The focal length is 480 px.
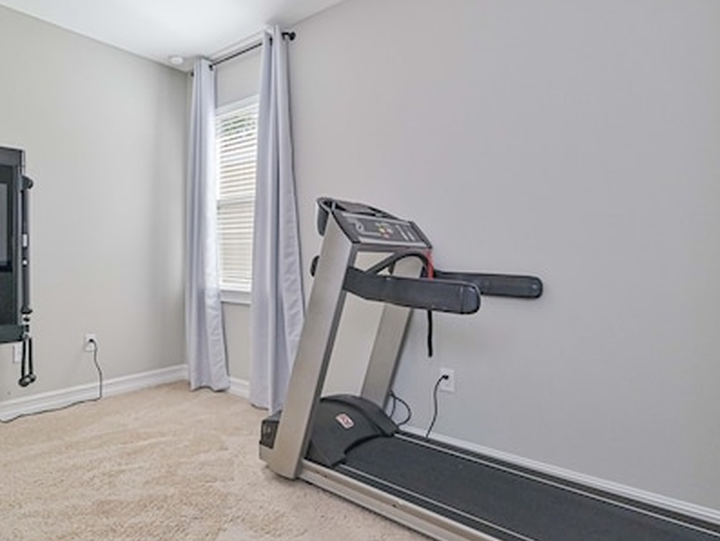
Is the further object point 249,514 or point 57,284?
point 57,284

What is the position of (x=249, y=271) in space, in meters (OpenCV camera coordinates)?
(-0.88, 0.01, 3.66)

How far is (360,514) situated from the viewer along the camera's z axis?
202cm

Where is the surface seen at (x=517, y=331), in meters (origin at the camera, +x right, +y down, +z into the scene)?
(0.74, 0.29, 2.52)

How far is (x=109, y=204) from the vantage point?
3422 millimetres

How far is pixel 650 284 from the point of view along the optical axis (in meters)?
2.24

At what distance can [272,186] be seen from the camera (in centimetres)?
321

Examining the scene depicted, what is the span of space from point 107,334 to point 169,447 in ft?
4.33

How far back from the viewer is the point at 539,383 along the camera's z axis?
8.12 ft

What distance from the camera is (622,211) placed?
229cm

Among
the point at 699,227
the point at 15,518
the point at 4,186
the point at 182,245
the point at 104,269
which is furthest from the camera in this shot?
the point at 182,245

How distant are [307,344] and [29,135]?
2.45 metres

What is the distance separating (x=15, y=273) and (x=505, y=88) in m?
3.07

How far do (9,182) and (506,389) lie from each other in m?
3.16

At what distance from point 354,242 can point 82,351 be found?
2.43 meters

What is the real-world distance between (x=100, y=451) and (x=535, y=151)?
2.73 metres

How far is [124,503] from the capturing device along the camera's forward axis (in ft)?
6.37

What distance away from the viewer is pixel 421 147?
2790 mm

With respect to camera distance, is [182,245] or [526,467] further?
[182,245]

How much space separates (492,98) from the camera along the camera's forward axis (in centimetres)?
258

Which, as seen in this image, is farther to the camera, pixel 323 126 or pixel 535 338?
pixel 323 126

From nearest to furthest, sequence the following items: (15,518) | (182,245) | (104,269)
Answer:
(15,518) → (104,269) → (182,245)

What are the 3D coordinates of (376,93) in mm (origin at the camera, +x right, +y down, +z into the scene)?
(75, -1066, 2937)
